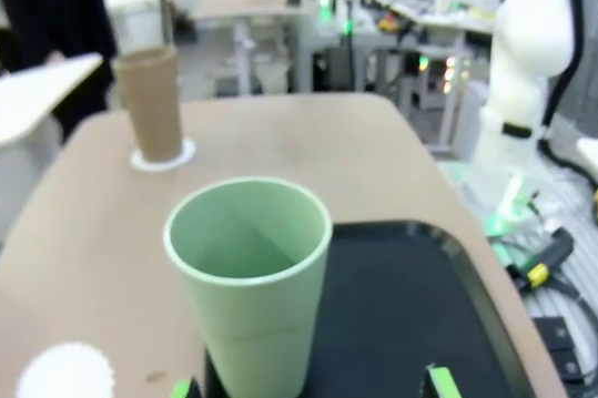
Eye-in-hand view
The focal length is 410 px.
Find the true width of the green cup.
The span of the green cup from edge to edge is 0.073 metres.
need distance the green cup seen at (251, 291) to the bare coaster seen at (64, 390)
A string stretched from the green cup to the bare coaster would measure 0.234 metres.
Determine whether the green cup or the bare coaster is closer to the camera.
Out of the green cup and the bare coaster, closest to the camera is the green cup.
